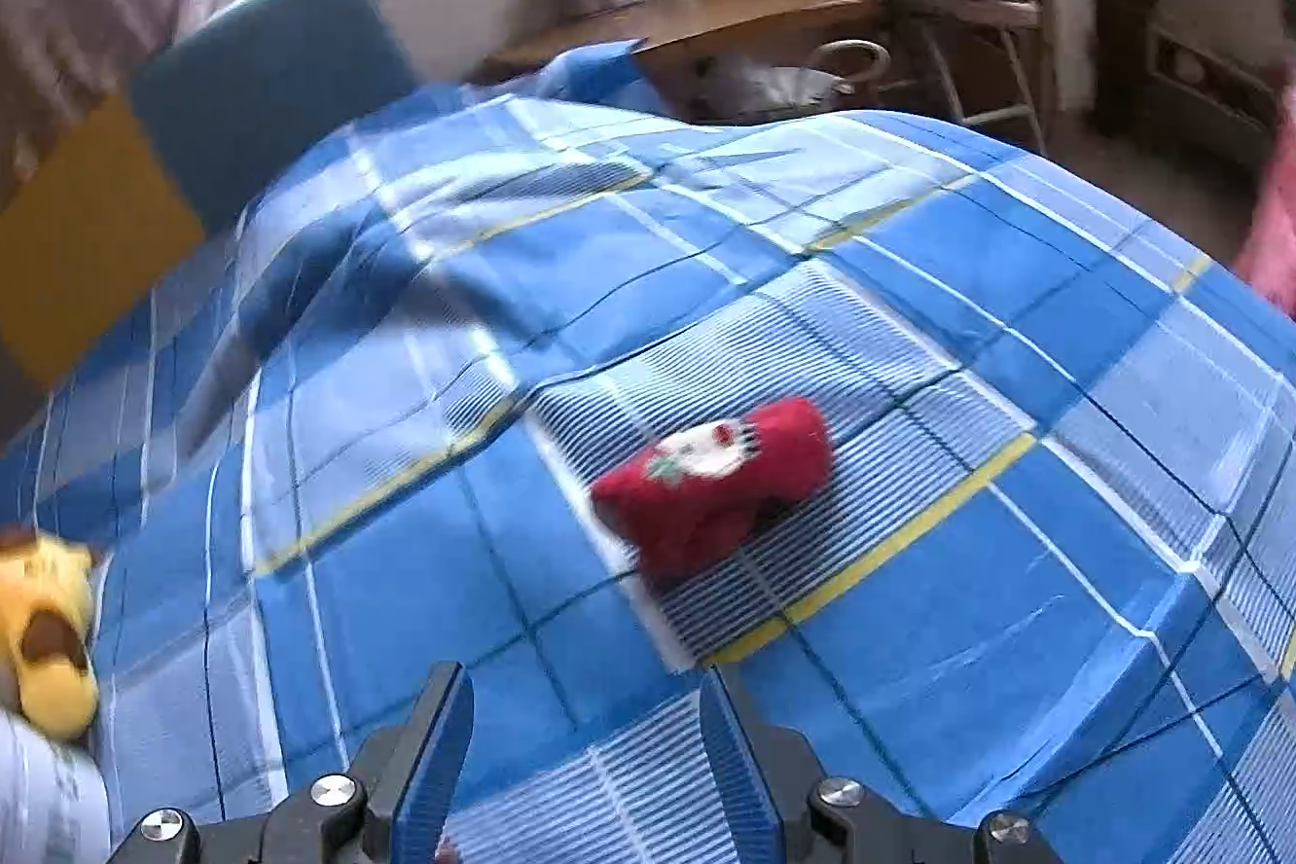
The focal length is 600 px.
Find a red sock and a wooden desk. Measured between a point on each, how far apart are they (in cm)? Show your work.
Red sock: at (719, 478), depth ≈ 18.1 cm
Wooden desk: at (696, 21), depth ≈ 62.5 cm
Offset in the image plane ≈ 70.1 cm
Depth offset = 62.5 - 18.1 = 44.4 cm
Straight-line distance = √(offset in the image plane² + depth offset²) = √(70.1² + 44.4²) = 83.0 cm
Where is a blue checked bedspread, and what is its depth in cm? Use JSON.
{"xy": [938, 380], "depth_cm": 21.9}
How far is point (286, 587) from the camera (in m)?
0.272
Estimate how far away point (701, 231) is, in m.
0.325
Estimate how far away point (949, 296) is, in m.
0.239
